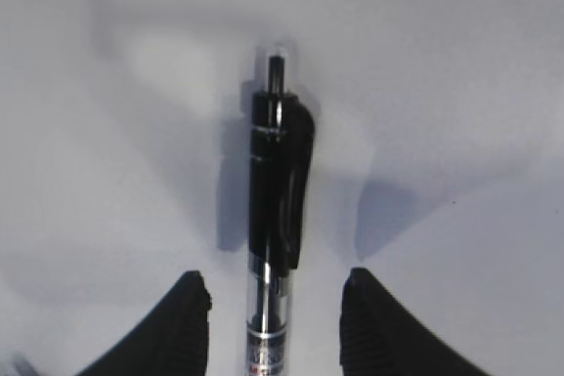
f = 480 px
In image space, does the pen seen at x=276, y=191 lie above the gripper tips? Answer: yes
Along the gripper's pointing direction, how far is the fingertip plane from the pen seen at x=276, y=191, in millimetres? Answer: 10
